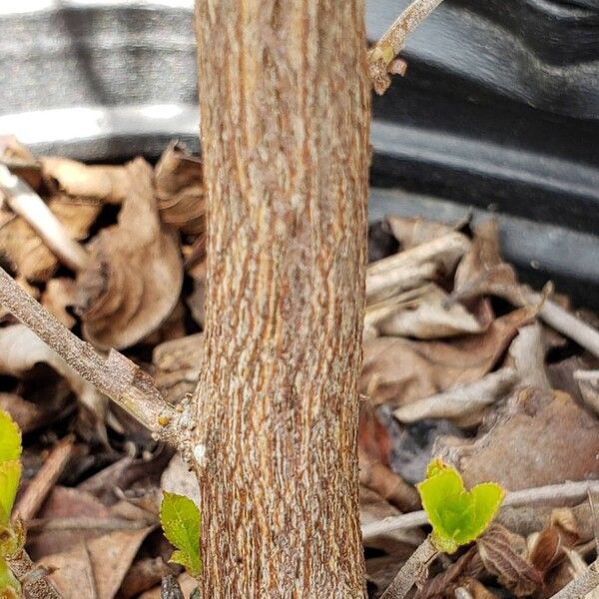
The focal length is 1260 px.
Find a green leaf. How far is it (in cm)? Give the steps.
Position in the image: (456, 506)
Edge pixels: (428, 465), (478, 536)
Apparent size = sqrt((478 - 428)^2 + (536 - 465)^2) = 87 px
True size ≈ 1.5 cm
Distance from the camera = focal length * true size / apparent size = 1260 * 1.5 / 87 = 21.7 cm
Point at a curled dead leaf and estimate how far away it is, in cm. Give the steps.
Position in the image: (129, 271)
Edge pixels: (113, 346), (149, 165)
Apparent size = sqrt((149 - 113)^2 + (346 - 165)^2) = 185 px
True size ≈ 4.7 cm
Distance from the camera = focal length * true size / apparent size = 1260 * 4.7 / 185 = 32.0 cm
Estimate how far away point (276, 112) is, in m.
0.206
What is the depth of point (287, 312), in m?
0.217
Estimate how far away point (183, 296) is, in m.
0.333
